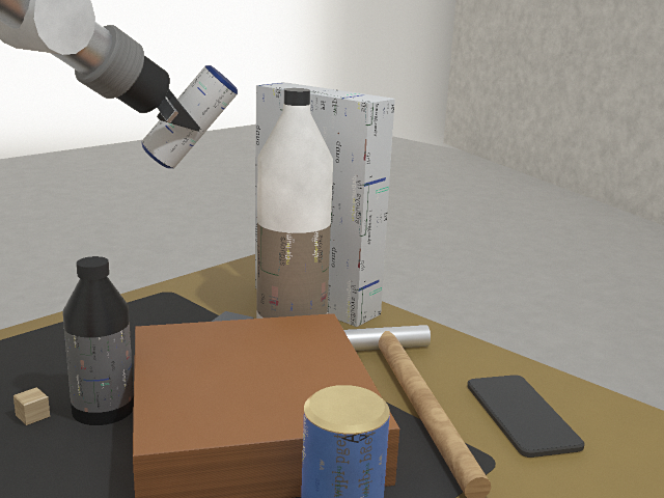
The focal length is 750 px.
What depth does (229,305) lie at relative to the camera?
3.409ft

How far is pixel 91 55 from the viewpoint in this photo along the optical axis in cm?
80.5

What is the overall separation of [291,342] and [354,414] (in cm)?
25.1

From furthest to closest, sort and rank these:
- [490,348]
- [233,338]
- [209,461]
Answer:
1. [490,348]
2. [233,338]
3. [209,461]

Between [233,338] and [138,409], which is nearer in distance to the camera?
[138,409]

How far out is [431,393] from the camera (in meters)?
0.788

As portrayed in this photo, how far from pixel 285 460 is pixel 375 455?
0.360 feet

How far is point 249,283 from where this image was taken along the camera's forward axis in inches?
43.95

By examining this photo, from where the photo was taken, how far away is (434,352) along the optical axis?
930 millimetres

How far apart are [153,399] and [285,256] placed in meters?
0.249

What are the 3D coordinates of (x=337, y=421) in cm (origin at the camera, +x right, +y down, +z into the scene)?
(0.4, 12.7, 55.1)

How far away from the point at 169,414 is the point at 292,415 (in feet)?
0.355

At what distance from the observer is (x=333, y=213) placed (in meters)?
0.967

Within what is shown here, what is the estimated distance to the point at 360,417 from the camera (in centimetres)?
55.8

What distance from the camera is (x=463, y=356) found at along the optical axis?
0.922 meters

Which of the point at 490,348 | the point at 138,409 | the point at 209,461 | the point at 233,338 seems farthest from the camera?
the point at 490,348

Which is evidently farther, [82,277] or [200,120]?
[200,120]

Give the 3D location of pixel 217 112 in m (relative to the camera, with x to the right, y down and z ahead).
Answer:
(-0.143, -0.171, 0.936)

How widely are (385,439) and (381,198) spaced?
44.4 cm

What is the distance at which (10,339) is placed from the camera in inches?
36.08

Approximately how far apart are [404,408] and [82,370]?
33.3 centimetres

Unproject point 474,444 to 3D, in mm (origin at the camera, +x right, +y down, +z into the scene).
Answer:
(142, 194, 745)

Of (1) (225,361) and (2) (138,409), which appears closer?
(2) (138,409)
